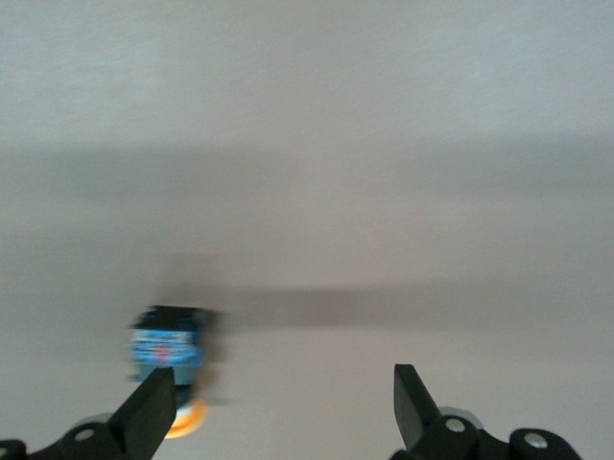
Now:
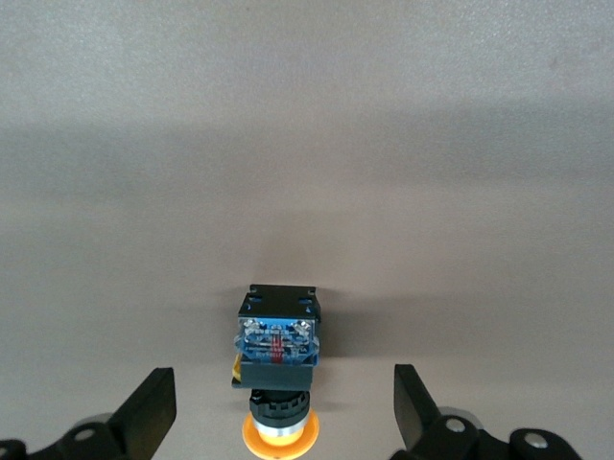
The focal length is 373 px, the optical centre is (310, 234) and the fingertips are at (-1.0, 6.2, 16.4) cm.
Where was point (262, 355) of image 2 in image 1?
[150, 357]
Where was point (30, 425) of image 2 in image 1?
out of view
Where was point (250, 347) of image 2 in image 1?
[140, 351]
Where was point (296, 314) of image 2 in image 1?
[178, 328]
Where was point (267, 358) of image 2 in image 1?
[153, 359]
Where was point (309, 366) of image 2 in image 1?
[188, 366]
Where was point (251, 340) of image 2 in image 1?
[141, 346]
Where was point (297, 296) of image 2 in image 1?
[181, 315]
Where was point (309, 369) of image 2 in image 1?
[185, 368]
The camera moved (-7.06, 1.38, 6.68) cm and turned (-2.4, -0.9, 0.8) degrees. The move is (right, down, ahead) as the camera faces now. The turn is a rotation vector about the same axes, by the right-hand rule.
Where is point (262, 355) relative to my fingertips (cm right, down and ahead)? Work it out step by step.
Same point in image 1: (150, 357)
Lens distortion: small
Corrected for the turn = (150, 357) rotated by (2.4, 0.9, -0.8) degrees = (160, 341)
Disparity in x = 160 - 262 = -102 px
Pixels from centre = 160 - 310 = -150 px
Depth = (focal length * move right - pixels from centre * move ahead) / disparity = (373 * (-7.06) - (-150) * 6.68) / (-102) = (-2633.38 - (-1002)) / (-102) = -1631.38 / (-102) = 16.0 cm
Right of the camera = (x - centre x) * depth / focal length = (262 - 310) * 16.0 / 373 = -2.1 cm
Down from the camera = (y - centre y) * depth / focal length = (355 - 234) * 16.0 / 373 = 5.2 cm
From the fingertips = (right, down, depth) - fingertips = (-2.1, 5.2, 16.0) - (-1.0, 6.2, 16.4) = (-1.1, -1.0, -0.4) cm
Between the fingers? maybe
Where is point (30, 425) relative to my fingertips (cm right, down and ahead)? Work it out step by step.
Same point in image 1: out of view, so can't triangulate
Depth by eye ≈ 21.3 cm
Right of the camera ≈ -16.1 cm
Down from the camera ≈ 11.1 cm
From the fingertips = (right, down, depth) - fingertips = (-16.1, 11.1, 21.3) - (-1.0, 6.2, 16.4) = (-15.1, 4.9, 4.9) cm
Between the fingers? no
